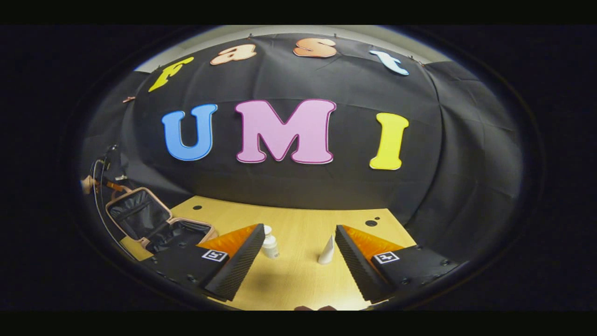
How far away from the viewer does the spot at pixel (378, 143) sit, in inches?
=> About 19.3 inches.
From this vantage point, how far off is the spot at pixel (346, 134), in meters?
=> About 0.483 meters.
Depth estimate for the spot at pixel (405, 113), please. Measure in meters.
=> About 0.404 meters.
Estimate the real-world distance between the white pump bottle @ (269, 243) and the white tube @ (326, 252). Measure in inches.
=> About 6.1 inches.
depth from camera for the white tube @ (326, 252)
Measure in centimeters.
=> About 32.5 centimeters.
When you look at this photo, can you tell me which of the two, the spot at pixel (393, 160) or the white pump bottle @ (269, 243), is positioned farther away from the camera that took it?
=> The spot at pixel (393, 160).
